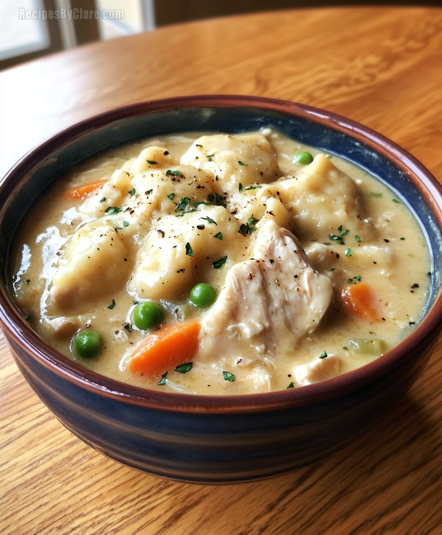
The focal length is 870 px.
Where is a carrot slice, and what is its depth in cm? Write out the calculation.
Pixel: (165, 348)
Edge pixels: (129, 368), (200, 327)
Size in pixels = √((200 - 129)² + (368 - 327)²) = 82 px
Physical size ≈ 2.6 cm
Distance from the camera = focal length × physical size / size in pixels = 870 × 2.6 / 82 = 27.6 cm
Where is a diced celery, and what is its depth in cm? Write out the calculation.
Pixel: (367, 346)
Edge pixels: (348, 344), (386, 347)
Size in pixels = √((386 - 348)² + (347 - 344)²) = 38 px
Physical size ≈ 1.2 cm
Distance from the camera = focal length × physical size / size in pixels = 870 × 1.2 / 38 = 27.5 cm
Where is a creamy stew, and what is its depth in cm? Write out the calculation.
Pixel: (222, 263)
Edge pixels: (14, 260), (427, 266)
Size in pixels = √((427 - 14)² + (266 - 260)²) = 413 px
Physical size ≈ 14.5 cm
Distance from the camera = focal length × physical size / size in pixels = 870 × 14.5 / 413 = 30.5 cm
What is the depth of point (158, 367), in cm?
27.4
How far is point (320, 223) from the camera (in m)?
0.325
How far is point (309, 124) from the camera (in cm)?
36.1
